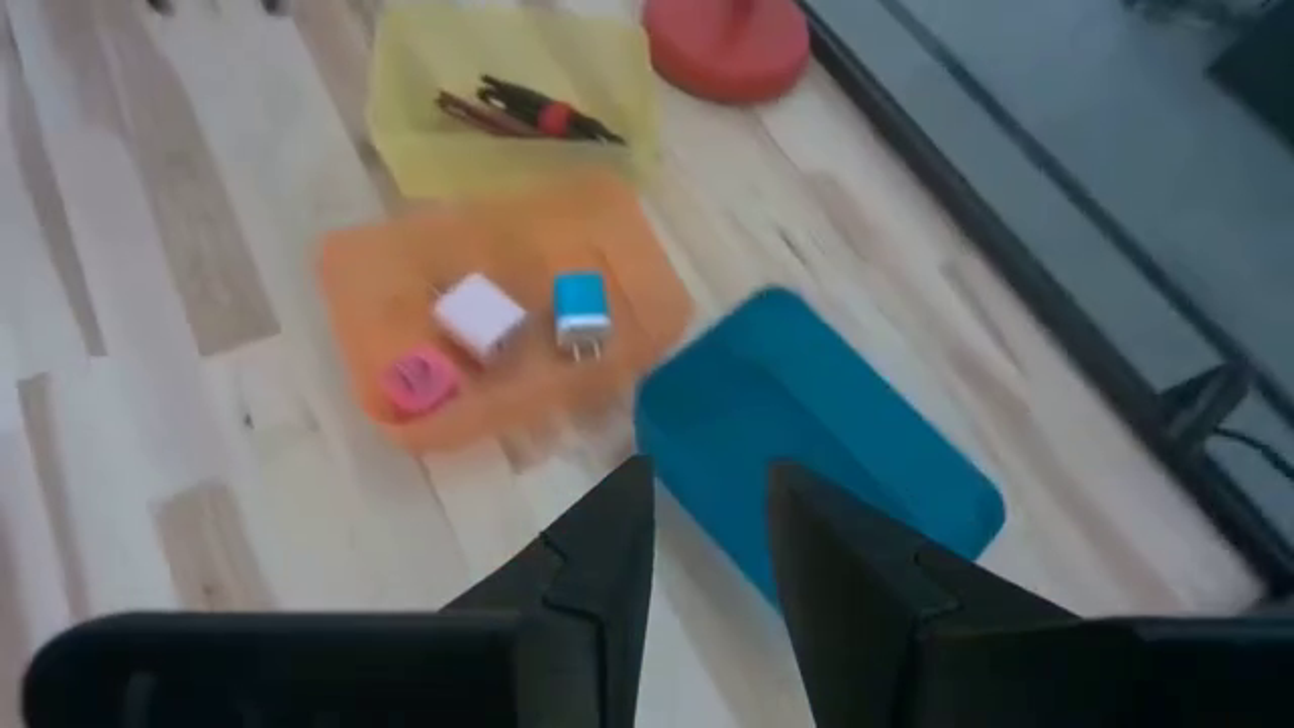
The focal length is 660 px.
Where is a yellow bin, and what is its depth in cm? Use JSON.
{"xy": [555, 51], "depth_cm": 48.5}
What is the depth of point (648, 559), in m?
0.088
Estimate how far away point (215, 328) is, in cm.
39.5
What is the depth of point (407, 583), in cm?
34.9
